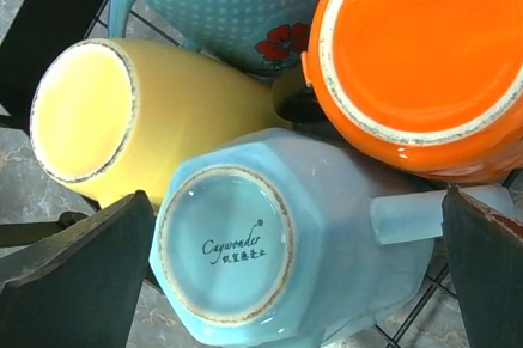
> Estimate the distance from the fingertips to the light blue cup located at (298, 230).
about 1.0 centimeters
